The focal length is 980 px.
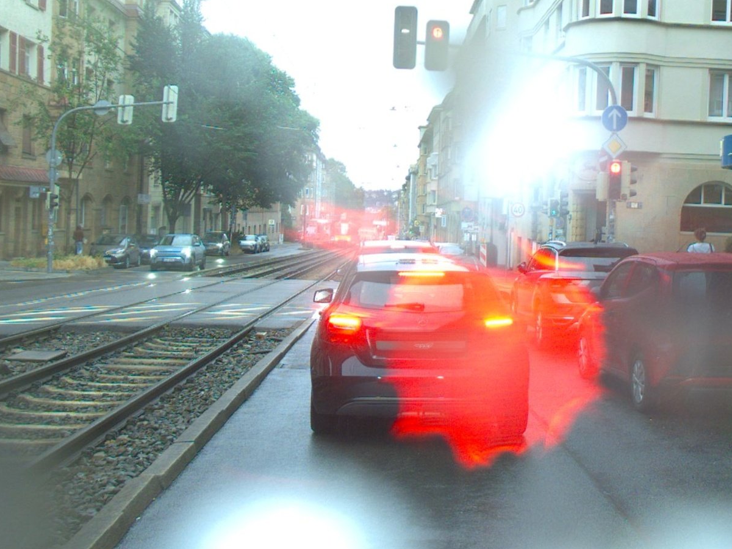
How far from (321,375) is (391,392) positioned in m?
0.56

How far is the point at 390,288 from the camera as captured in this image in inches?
300

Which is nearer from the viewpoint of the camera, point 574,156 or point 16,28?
point 574,156

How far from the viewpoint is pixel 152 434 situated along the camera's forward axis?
811 cm

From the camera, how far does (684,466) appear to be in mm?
8874

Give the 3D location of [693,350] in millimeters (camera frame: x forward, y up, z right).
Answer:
(8868, -662, 2986)

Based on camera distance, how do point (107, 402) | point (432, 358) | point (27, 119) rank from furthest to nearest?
point (27, 119), point (107, 402), point (432, 358)

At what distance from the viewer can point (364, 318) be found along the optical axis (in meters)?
7.58

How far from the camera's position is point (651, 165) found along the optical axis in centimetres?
3392

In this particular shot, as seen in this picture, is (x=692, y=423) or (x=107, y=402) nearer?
(x=692, y=423)

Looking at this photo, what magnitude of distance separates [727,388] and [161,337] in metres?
9.98

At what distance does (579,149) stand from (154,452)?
28946mm

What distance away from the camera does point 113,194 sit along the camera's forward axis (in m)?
58.9

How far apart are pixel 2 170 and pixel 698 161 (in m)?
27.4

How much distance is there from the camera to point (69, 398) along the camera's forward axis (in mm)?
10275

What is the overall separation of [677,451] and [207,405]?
14.1 feet

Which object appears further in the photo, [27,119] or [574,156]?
[27,119]

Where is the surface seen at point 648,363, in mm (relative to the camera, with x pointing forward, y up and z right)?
(9132, -791, 2650)

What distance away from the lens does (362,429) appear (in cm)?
756

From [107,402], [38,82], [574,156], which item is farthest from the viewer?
[38,82]

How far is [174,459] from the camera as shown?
22.5 feet

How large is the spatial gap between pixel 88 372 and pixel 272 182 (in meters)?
66.4

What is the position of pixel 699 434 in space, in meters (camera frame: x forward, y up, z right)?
(8.59, -1.34, 2.94)
